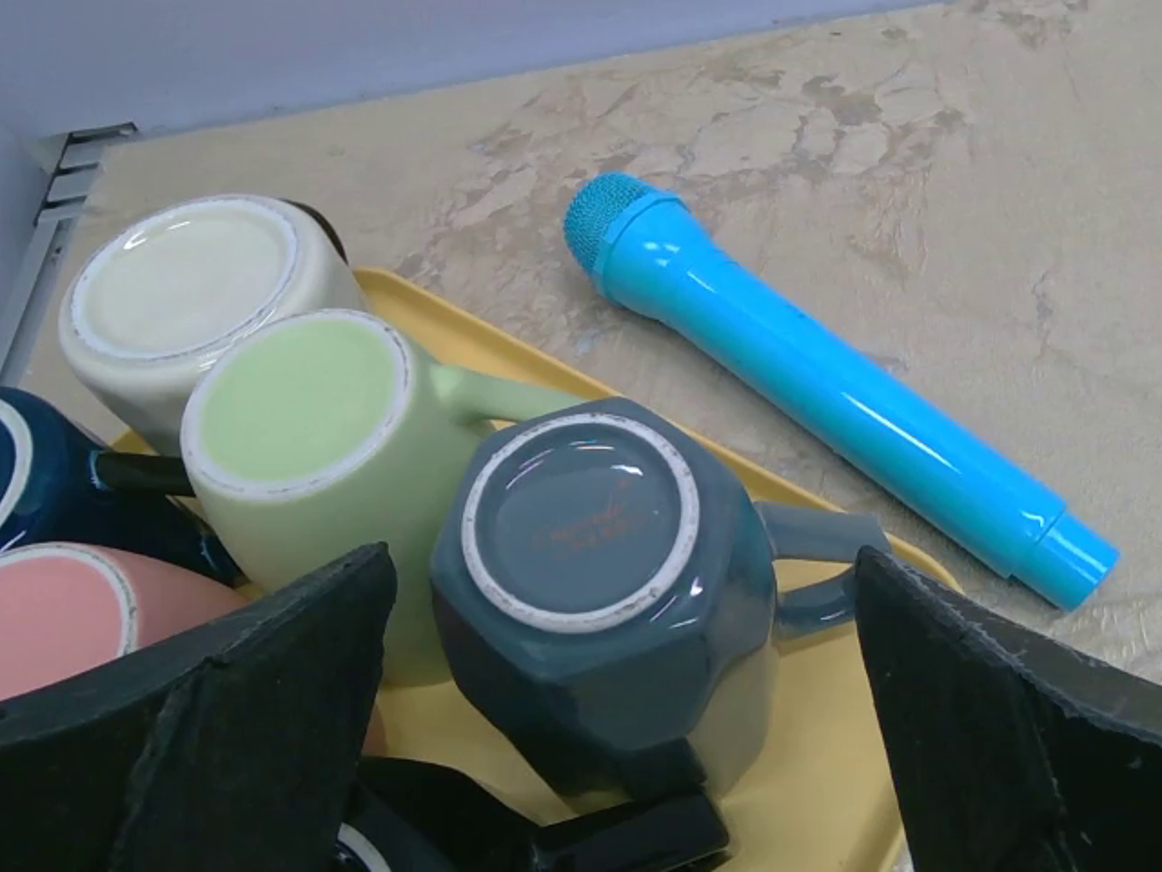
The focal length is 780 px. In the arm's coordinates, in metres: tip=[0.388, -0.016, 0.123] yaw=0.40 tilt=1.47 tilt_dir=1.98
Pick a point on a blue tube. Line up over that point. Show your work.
Blue tube: at (665, 273)
Going straight down, the gripper lands at: (622, 570)
Error right in the image ≈ 0.003 m
Error up in the image ≈ 0.155 m
Image right, in the arm's axes = (cos(yaw), sin(yaw)) = (cos(0.40), sin(0.40)) = (0.921, 0.389)
Image up, in the arm's axes = (-sin(yaw), cos(yaw)) = (-0.389, 0.921)
Move = error right · image right + error up · image up = 0.003 · (0.921, 0.389) + 0.155 · (-0.389, 0.921) = (-0.058, 0.144) m
Target = tip + move = (0.388, -0.016) + (-0.058, 0.144) = (0.330, 0.128) m
Length of the move = √((-0.058)² + 0.144²) = 0.155 m
Lined up before the move (within 0.02 m)? 0.155 ≥ 0.02, so no
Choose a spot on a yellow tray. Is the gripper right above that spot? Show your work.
Yellow tray: at (808, 809)
Going straight down, the gripper lands at: (622, 570)
Error right in the image ≈ 0.040 m
Error up in the image ≈ -0.022 m
Image right, in the arm's axes = (cos(yaw), sin(yaw)) = (cos(0.40), sin(0.40)) = (0.921, 0.389)
Image up, in the arm's axes = (-sin(yaw), cos(yaw)) = (-0.389, 0.921)
Move = error right · image right + error up · image up = 0.040 · (0.921, 0.389) + (-0.022) · (-0.389, 0.921) = (0.045, -0.005) m
Target = tip + move = (0.388, -0.016) + (0.045, -0.005) = (0.433, -0.021) m
Length of the move = √(0.045² + (-0.005)²) = 0.045 m
Lined up (within 0.02 m)? 0.045 ≥ 0.02, so no
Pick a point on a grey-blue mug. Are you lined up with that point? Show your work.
Grey-blue mug: at (610, 609)
Going straight down, the gripper lands at: (622, 570)
Error right in the image ≈ -0.001 m
Error up in the image ≈ -0.012 m
Image right, in the arm's axes = (cos(yaw), sin(yaw)) = (cos(0.40), sin(0.40)) = (0.921, 0.389)
Image up, in the arm's axes = (-sin(yaw), cos(yaw)) = (-0.389, 0.921)
Move = error right · image right + error up · image up = -0.001 · (0.921, 0.389) + (-0.012) · (-0.389, 0.921) = (0.004, -0.011) m
Target = tip + move = (0.388, -0.016) + (0.004, -0.011) = (0.392, -0.027) m
Length of the move = √(0.004² + (-0.011)²) = 0.012 m
Lined up (within 0.02 m)? 0.012 < 0.02, so yes
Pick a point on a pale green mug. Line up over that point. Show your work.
Pale green mug: at (333, 426)
Going straight down, the gripper lands at: (622, 570)
Error right in the image ≈ -0.069 m
Error up in the image ≈ 0.040 m
Image right, in the arm's axes = (cos(yaw), sin(yaw)) = (cos(0.40), sin(0.40)) = (0.921, 0.389)
Image up, in the arm's axes = (-sin(yaw), cos(yaw)) = (-0.389, 0.921)
Move = error right · image right + error up · image up = -0.069 · (0.921, 0.389) + 0.040 · (-0.389, 0.921) = (-0.079, 0.010) m
Target = tip + move = (0.388, -0.016) + (-0.079, 0.010) = (0.309, -0.006) m
Length of the move = √((-0.079)² + 0.010²) = 0.080 m
Lined up before the move (within 0.02 m)? 0.080 ≥ 0.02, so no
